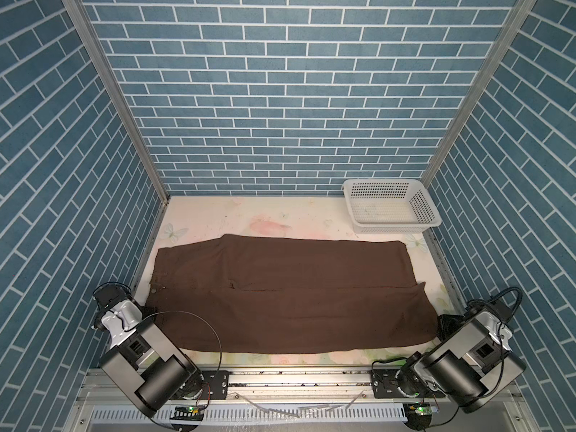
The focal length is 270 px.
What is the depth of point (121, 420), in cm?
70.8
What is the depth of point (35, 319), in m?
0.608
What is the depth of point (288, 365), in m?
0.798
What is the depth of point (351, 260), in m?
0.999
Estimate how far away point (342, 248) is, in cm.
105.0
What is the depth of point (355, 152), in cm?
108.4
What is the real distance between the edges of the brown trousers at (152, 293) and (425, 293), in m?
0.954
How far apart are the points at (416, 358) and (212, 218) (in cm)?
88.0
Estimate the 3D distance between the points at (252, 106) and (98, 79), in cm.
48.1
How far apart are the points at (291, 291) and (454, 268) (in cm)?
64.8
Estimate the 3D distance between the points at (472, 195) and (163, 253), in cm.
113.6
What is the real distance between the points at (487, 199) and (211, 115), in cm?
97.4
